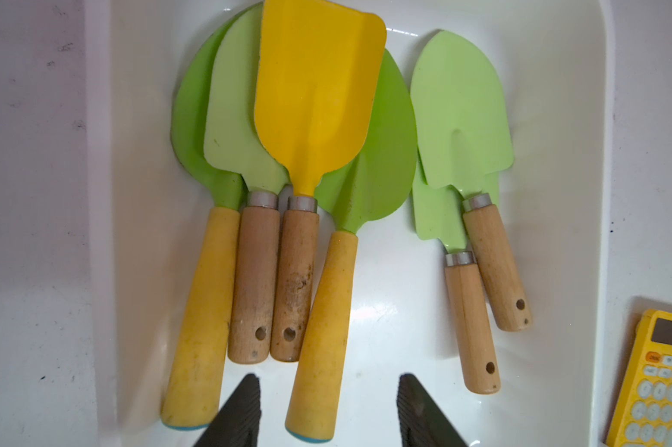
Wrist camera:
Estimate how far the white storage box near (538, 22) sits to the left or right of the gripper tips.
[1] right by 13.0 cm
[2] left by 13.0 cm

[1]

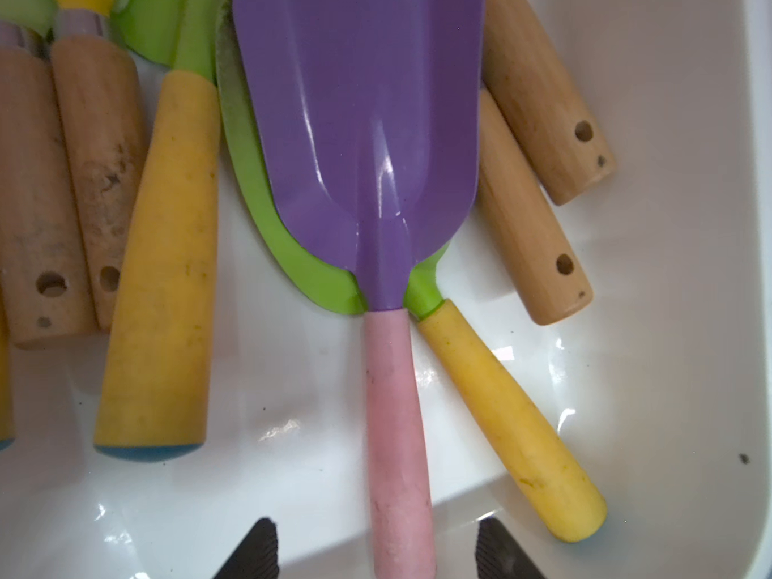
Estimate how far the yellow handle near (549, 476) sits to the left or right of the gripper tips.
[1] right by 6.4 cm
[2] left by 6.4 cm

[1]

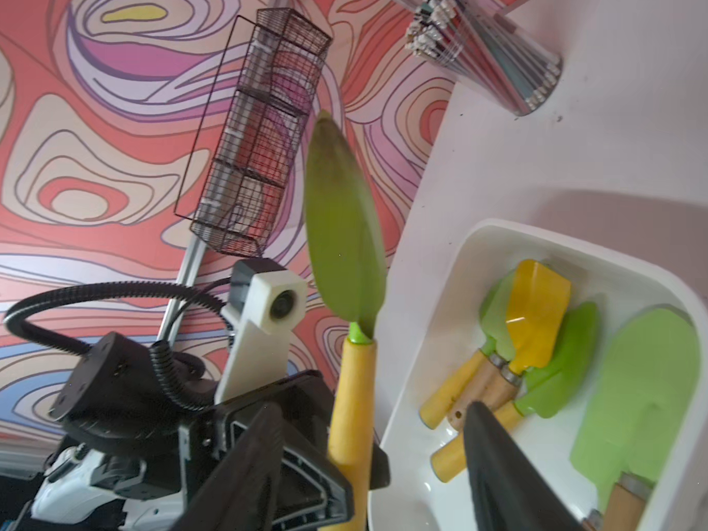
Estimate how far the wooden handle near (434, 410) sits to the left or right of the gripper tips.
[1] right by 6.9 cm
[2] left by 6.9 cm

[1]

